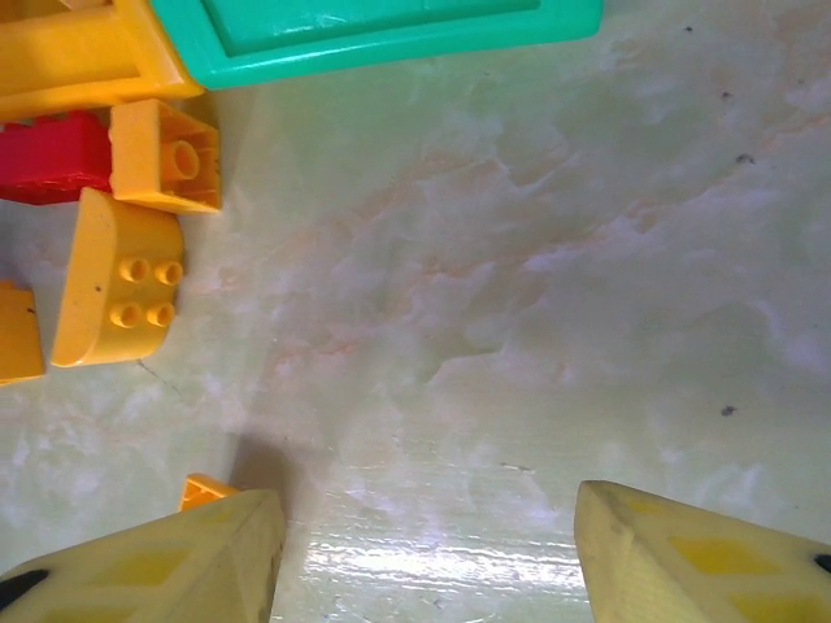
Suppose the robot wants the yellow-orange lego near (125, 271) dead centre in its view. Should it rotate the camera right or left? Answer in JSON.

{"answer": "left"}

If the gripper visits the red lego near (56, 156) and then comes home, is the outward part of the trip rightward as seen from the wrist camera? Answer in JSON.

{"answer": "no"}

